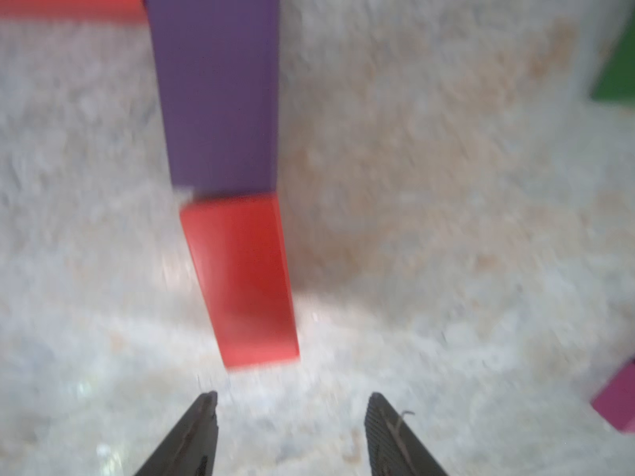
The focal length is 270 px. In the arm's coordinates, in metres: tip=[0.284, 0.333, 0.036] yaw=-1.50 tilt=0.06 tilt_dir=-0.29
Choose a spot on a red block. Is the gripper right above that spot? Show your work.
Red block: pixel (233, 229)
Going straight down, the gripper lands at: (291, 344)
Error right in the picture ≈ -0.018 m
Error up in the picture ≈ 0.057 m
Picture right, in the arm's axes = (cos(yaw), sin(yaw)) = (cos(-1.50), sin(-1.50)) = (0.071, -0.997)
Picture up, in the arm's axes = (-sin(yaw), cos(yaw)) = (0.997, 0.071)
Move = error right · picture right + error up · picture up = -0.018 · (0.071, -0.997) + 0.057 · (0.997, 0.071) = (0.056, 0.022) m
New position = tip + move = (0.284, 0.333) + (0.056, 0.022) = (0.340, 0.355) m
Distance to move = √(0.056² + 0.022²) = 0.060 m
Lined up (within 0.02 m)? 0.060 ≥ 0.02, so no
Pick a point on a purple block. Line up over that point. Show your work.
Purple block: pixel (214, 38)
Going straight down, the gripper lands at: (291, 344)
Error right in the picture ≈ -0.019 m
Error up in the picture ≈ 0.102 m
Picture right, in the arm's axes = (cos(yaw), sin(yaw)) = (cos(-1.50), sin(-1.50)) = (0.071, -0.997)
Picture up, in the arm's axes = (-sin(yaw), cos(yaw)) = (0.997, 0.071)
Move = error right · picture right + error up · picture up = -0.019 · (0.071, -0.997) + 0.102 · (0.997, 0.071) = (0.100, 0.026) m
New position = tip + move = (0.284, 0.333) + (0.100, 0.026) = (0.384, 0.359) m
Distance to move = √(0.100² + 0.026²) = 0.103 m
Lined up before the move (within 0.02 m)? 0.103 ≥ 0.02, so no
